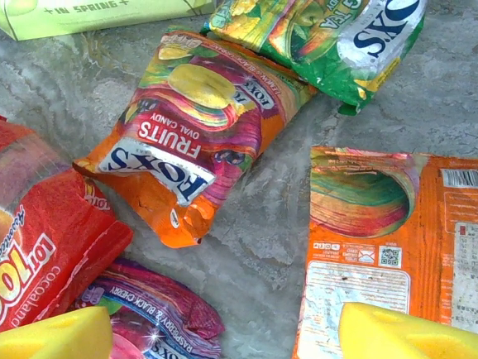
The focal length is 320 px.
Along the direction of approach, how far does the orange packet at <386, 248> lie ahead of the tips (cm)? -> 8.6 centimeters in the pointing direction.
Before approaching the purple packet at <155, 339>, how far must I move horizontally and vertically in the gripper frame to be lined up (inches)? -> Go 1.6 inches left and 3.4 inches down.
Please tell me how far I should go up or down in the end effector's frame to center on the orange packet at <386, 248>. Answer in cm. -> Go 3.3 centimeters down.
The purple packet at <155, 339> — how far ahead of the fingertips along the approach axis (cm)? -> Looks like 7.0 centimeters.
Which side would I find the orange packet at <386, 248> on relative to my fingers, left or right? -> From what I can see, right.
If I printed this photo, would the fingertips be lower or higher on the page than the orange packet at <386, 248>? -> The fingertips are lower in the photo.
